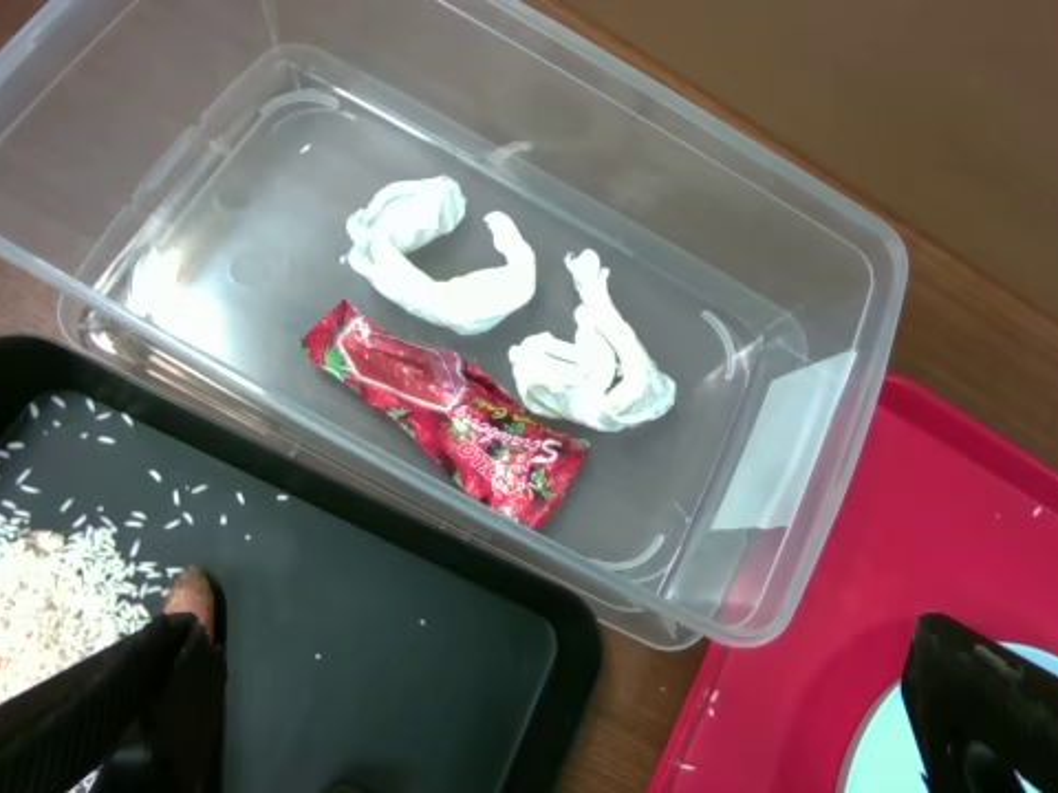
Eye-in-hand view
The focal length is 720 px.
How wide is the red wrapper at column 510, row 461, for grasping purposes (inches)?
1.7 inches.
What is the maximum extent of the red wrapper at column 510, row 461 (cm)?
13.5 centimetres.
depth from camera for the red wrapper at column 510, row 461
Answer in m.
0.322 metres.
